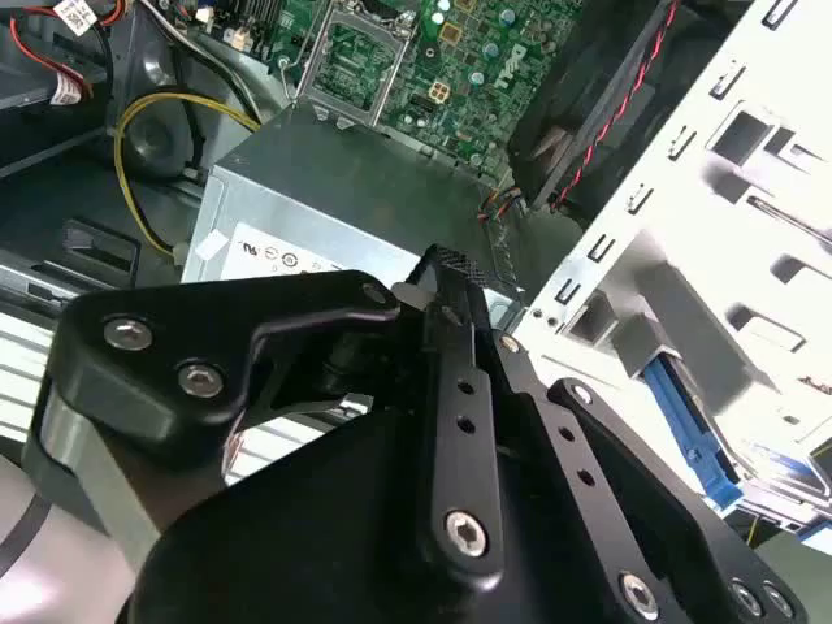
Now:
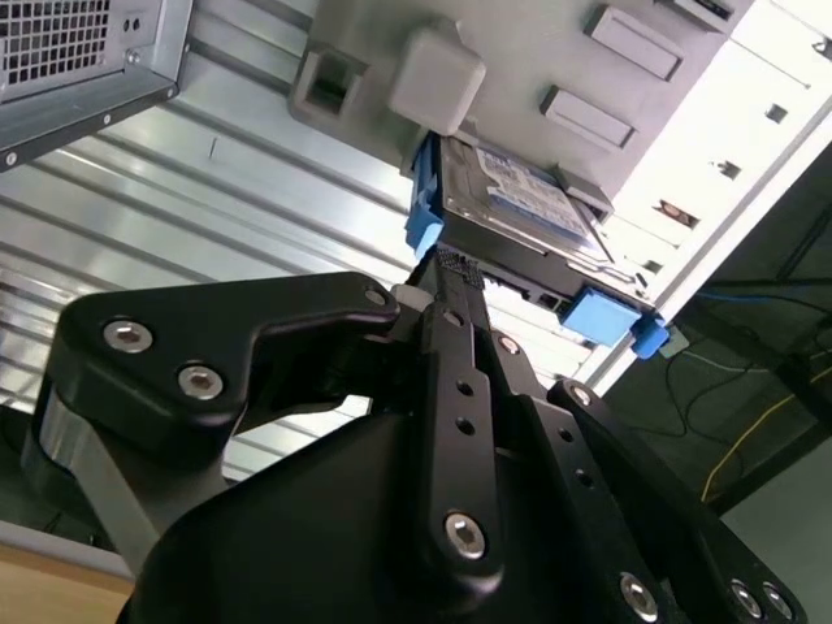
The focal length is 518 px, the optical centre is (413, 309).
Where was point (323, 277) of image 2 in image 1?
on the gripper
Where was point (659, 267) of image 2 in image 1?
[799, 421]
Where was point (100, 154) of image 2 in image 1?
hidden
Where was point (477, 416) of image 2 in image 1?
on the gripper
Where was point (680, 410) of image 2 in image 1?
hidden
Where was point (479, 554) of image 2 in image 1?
on the gripper
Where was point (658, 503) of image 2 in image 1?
on the gripper
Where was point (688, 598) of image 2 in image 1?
on the gripper
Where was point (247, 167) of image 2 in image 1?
hidden
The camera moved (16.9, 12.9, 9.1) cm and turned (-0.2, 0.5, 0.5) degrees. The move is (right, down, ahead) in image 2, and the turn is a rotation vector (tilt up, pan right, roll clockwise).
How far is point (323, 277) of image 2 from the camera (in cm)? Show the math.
Same point in image 1: it moves with the camera, so can't triangulate
Depth: about 10.8 cm
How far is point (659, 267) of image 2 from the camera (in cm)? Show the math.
Same point in image 1: (799, 421)
Lens distortion: small
Corrected for the turn = (799, 421) rotated by (0.2, -0.5, -0.5) degrees = (793, 415)
Parallax in y = 415 - 267 = 148 px
Pixels from centre = 415 - 309 = 106 px
Depth = (focal length * move down - pixels from centre * move ahead) / parallax = (518 * 12.9 - 106 * 9.1) / 148 = (6682.2 - 964.6) / 148 = 5717.6 / 148 = 38.6 cm
